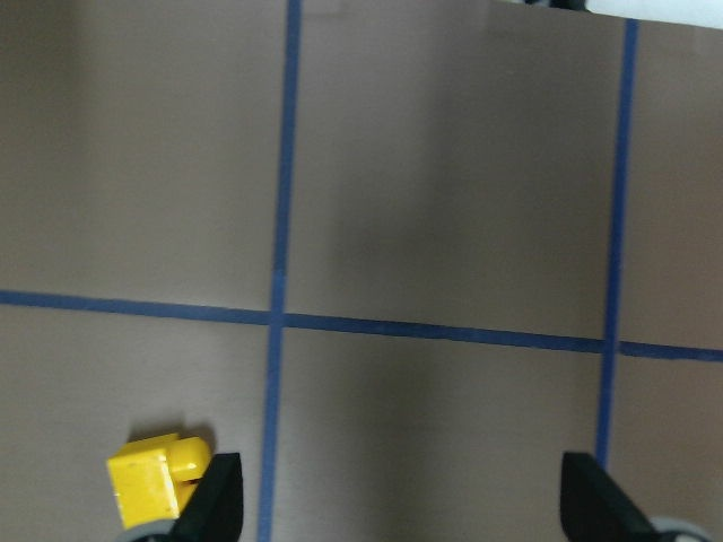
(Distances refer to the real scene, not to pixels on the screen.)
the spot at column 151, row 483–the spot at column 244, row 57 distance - 0.293 meters
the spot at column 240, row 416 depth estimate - 0.371 meters
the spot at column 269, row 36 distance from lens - 0.365 meters
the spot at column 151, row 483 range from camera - 0.338 meters
